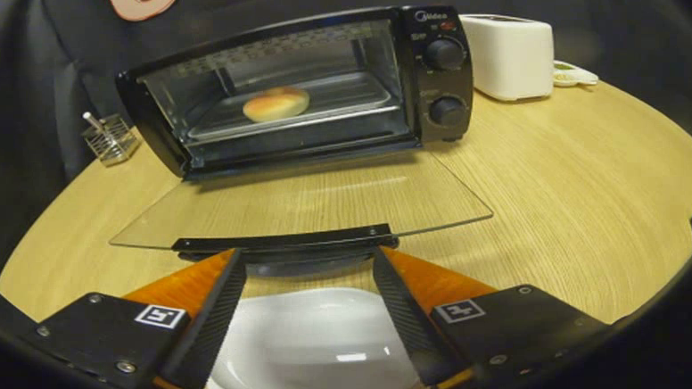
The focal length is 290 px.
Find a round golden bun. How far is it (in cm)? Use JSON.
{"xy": [275, 103], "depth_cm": 31.8}
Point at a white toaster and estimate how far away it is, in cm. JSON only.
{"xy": [513, 56], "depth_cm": 29.8}
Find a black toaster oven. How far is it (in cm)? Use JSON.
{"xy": [437, 78], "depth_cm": 24.3}
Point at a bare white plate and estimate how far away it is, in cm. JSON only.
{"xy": [312, 351], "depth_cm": 14.8}
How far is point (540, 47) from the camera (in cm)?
27.1
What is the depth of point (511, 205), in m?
0.209
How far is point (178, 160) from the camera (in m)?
0.340
